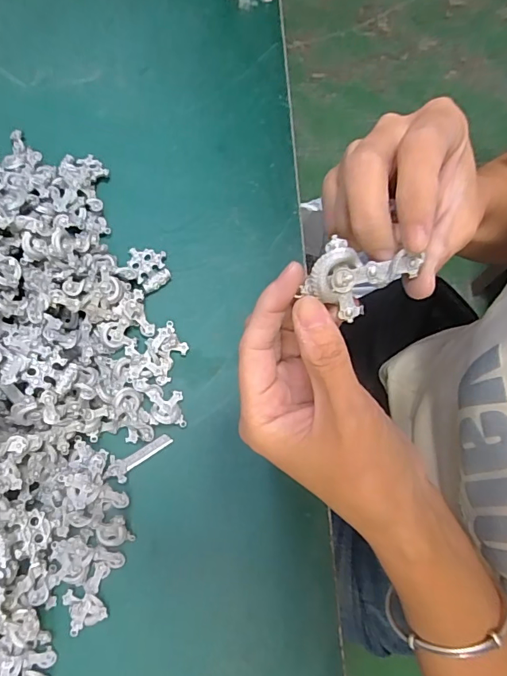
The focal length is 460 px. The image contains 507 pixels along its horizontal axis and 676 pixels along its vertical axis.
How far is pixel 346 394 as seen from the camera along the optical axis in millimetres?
189

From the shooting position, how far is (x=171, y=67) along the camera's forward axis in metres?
0.477

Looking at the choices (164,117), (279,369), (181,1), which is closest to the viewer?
(279,369)

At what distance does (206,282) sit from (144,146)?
149 millimetres

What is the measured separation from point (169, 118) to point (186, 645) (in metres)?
0.453

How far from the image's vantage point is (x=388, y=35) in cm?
154.3

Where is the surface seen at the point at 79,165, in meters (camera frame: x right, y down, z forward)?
(-0.160, -0.150, 0.428)

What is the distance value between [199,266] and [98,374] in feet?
0.416

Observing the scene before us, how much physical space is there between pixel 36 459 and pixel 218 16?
46.2 cm

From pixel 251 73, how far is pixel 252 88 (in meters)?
0.017

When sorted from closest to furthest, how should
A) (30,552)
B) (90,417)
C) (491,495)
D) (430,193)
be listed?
(430,193) → (491,495) → (30,552) → (90,417)

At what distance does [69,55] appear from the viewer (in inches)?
18.92

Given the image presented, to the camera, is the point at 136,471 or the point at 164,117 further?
the point at 164,117

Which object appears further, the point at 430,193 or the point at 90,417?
the point at 90,417

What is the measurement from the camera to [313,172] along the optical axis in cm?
137.4

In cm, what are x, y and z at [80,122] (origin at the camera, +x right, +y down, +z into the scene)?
(-16.5, -19.5, 44.7)

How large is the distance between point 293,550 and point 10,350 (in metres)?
0.255

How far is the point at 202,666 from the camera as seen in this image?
0.300 metres

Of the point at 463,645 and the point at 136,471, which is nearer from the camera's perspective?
the point at 463,645

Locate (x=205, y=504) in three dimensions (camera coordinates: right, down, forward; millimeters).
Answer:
(-39, 132, 341)

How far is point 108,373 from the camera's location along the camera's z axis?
1.170ft

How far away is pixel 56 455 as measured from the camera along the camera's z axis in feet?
1.047

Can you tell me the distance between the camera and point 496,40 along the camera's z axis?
154.3cm
